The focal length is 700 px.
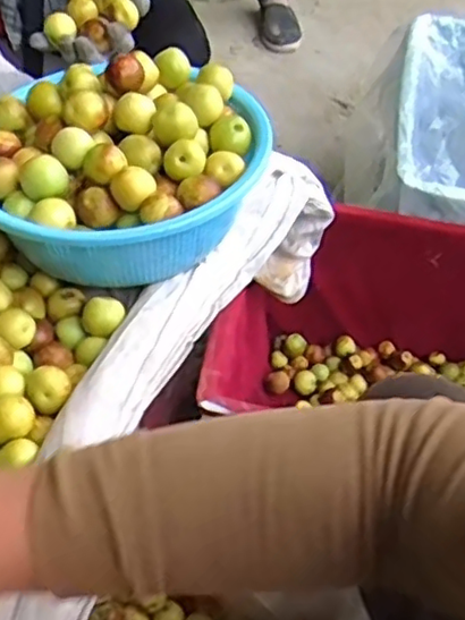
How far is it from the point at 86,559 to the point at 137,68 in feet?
1.419

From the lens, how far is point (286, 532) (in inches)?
11.83

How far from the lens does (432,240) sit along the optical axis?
0.954m

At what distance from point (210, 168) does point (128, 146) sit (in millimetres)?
70

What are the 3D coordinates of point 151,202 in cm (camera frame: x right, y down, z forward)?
(-6.3, -8.4, 54.7)

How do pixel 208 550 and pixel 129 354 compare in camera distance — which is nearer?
pixel 208 550

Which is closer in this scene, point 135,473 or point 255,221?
point 135,473

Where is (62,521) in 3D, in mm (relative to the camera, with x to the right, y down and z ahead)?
(-74, 93, 304)

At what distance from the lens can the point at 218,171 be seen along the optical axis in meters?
0.583

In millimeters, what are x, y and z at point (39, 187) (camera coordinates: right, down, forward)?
(-154, -98, 555)

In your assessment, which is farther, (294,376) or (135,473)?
(294,376)

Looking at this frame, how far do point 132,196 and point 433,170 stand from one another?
0.875 m

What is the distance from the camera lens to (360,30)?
1.757 m

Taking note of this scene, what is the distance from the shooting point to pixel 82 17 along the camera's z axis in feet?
2.507

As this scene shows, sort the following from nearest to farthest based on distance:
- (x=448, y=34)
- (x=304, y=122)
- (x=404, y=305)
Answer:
(x=404, y=305), (x=448, y=34), (x=304, y=122)

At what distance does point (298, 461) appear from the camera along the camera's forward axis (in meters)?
0.302

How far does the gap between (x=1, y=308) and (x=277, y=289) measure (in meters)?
0.400

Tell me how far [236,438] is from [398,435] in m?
0.069

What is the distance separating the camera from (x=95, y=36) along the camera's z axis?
73.9 centimetres

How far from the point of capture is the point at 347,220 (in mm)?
951

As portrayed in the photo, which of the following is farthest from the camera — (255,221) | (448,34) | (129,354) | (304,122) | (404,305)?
(304,122)

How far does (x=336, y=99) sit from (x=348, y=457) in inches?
55.96

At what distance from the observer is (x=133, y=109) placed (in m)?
0.592
